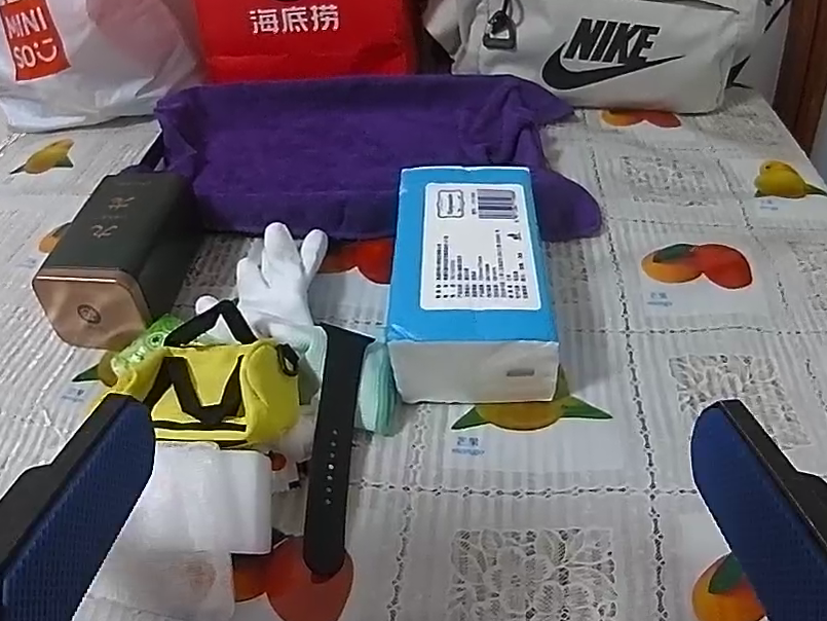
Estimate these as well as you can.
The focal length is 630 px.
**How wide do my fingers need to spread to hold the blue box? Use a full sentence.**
Width-wise, the blue box comes in at 0.086 m.

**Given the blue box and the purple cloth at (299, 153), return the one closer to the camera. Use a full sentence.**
Of the blue box and the purple cloth at (299, 153), the shallower in depth is the blue box.

